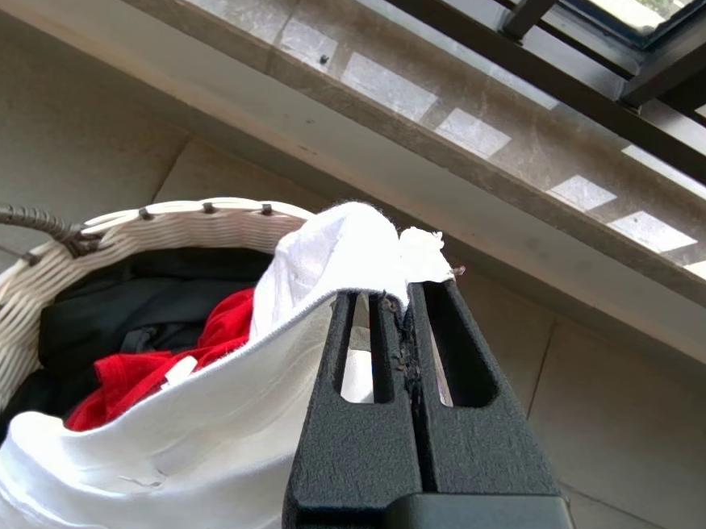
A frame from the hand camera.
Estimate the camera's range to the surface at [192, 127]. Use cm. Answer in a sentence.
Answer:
It's about 70.0 cm away.
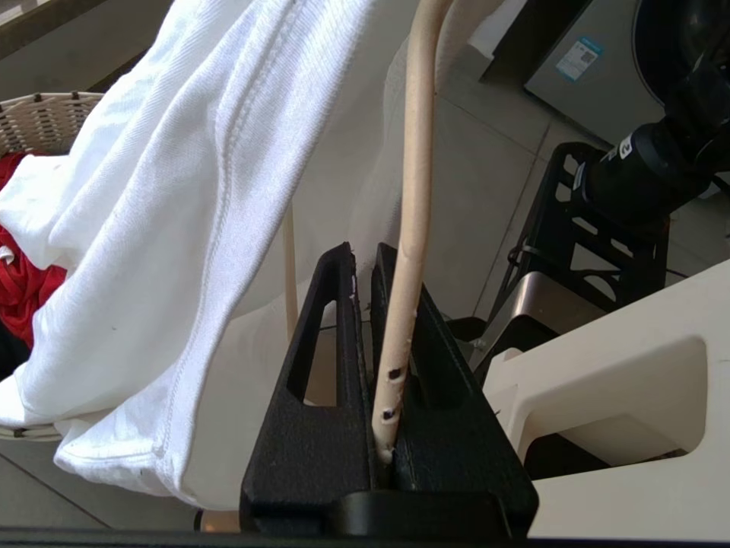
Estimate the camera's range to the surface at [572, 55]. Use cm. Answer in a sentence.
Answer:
It's about 128.9 cm away.
